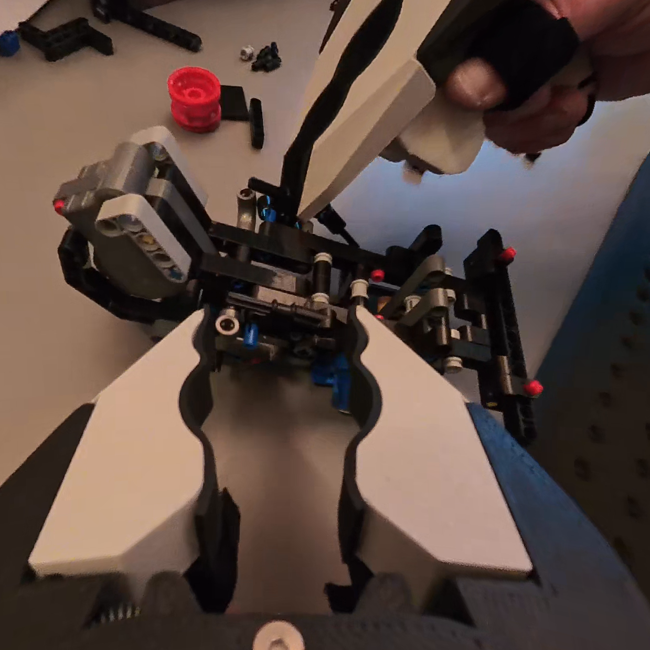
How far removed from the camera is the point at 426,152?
0.174 meters

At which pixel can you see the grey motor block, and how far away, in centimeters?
(132, 217), 11.5 centimeters

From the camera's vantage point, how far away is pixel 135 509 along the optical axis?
6.4cm

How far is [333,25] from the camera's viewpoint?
7.51 inches

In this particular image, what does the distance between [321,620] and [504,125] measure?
0.713ft

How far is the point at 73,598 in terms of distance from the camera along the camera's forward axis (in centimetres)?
5.2

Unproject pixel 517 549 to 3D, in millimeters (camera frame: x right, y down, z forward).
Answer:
(29, 34, 65)

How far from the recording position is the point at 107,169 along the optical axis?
0.125 meters

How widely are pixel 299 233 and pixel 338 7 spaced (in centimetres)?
10.5

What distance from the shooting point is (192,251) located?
14.1 cm

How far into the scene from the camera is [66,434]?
78 mm

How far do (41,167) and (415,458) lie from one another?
244 mm

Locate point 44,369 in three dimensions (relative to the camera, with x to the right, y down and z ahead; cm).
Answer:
(-11.8, 1.9, 16.4)

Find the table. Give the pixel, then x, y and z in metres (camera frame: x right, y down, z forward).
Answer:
(40, 288), at (-0.131, -0.016, 0.182)

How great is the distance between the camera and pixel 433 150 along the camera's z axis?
0.175 meters

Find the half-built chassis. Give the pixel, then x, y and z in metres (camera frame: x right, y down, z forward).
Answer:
(301, 283), at (-0.009, -0.014, 0.151)
